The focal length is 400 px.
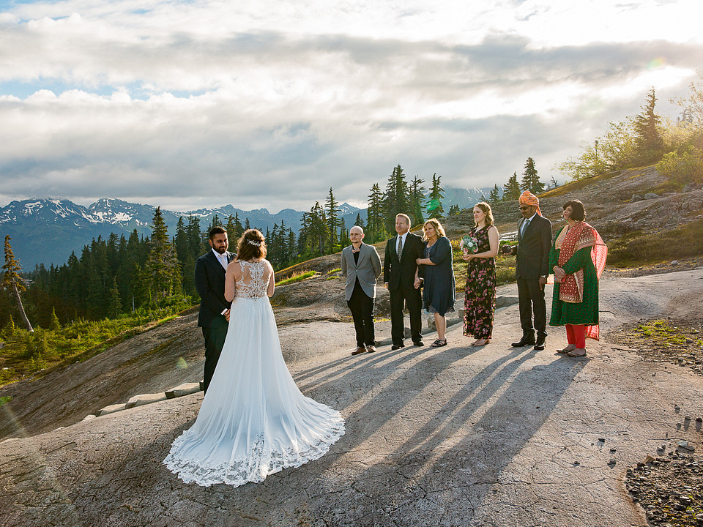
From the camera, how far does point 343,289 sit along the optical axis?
1975 cm

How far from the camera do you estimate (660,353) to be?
23.2ft

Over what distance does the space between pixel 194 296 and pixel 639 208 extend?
211ft

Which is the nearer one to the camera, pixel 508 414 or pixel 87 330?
pixel 508 414

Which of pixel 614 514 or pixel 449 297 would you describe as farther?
pixel 449 297

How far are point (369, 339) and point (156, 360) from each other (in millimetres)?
10403

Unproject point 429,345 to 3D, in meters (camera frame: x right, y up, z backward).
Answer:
(1.71, -1.81, -8.72)

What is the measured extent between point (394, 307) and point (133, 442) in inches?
211

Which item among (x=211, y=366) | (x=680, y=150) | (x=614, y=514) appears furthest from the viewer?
(x=680, y=150)

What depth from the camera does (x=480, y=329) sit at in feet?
27.0

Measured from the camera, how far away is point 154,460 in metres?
4.71

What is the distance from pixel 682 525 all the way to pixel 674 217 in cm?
2421

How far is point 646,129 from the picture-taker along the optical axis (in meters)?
60.3

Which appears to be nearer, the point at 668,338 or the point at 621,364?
the point at 621,364

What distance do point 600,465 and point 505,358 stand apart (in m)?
3.22

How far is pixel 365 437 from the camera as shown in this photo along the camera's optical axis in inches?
189

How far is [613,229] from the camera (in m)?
24.0

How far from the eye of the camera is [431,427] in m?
4.91

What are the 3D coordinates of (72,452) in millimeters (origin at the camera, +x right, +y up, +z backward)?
(-3579, -2432, -5054)

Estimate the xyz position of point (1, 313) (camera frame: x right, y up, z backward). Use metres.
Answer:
(-68.52, -9.84, -76.83)

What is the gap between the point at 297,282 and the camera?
24.5m

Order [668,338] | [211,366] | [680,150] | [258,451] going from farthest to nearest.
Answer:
[680,150] → [668,338] → [211,366] → [258,451]

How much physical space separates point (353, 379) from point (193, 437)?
273 centimetres
